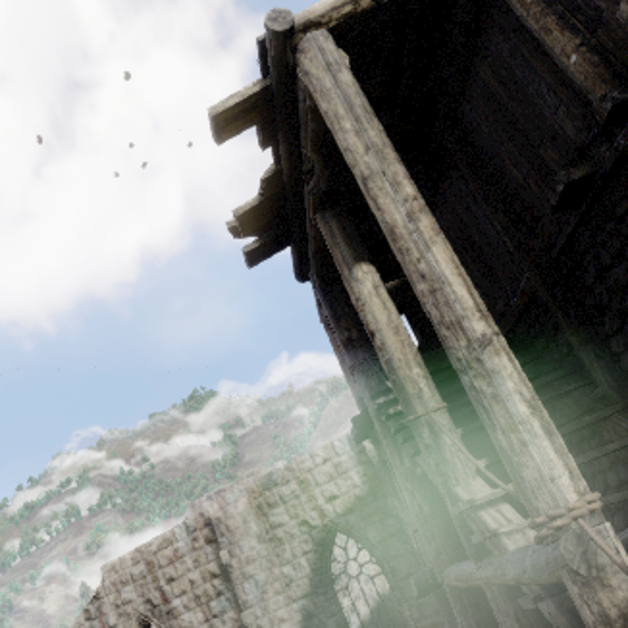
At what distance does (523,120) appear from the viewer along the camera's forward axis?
7219 millimetres

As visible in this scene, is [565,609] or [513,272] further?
[513,272]

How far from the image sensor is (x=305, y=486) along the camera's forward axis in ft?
53.0

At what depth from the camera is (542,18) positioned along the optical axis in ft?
20.3

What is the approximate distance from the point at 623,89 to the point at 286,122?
11.7ft

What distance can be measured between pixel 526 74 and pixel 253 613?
14.0 metres

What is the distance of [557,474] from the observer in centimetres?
429

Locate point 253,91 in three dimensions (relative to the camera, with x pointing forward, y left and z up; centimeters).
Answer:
(703, 72, 245)

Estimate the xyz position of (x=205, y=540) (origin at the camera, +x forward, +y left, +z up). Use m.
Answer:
(17.05, 3.18, -6.55)

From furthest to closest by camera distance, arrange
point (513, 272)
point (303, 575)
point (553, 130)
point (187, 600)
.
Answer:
point (187, 600) > point (303, 575) > point (513, 272) > point (553, 130)

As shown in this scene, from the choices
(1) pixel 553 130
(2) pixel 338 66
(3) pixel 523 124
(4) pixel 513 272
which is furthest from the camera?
(4) pixel 513 272

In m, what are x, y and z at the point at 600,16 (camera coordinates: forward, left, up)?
(5.67, -2.35, 2.47)

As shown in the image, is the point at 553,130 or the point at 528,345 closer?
the point at 553,130

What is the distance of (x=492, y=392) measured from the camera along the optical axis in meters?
4.61

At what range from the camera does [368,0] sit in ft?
22.1

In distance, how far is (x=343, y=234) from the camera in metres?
8.06

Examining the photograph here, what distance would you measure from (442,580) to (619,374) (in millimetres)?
3609

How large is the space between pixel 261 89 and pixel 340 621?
13.0 meters

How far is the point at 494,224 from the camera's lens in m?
8.69

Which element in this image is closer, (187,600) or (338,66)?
(338,66)

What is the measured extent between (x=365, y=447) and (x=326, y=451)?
1.26 m

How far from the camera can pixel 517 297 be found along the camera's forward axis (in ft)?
28.7

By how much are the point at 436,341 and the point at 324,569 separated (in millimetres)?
7268
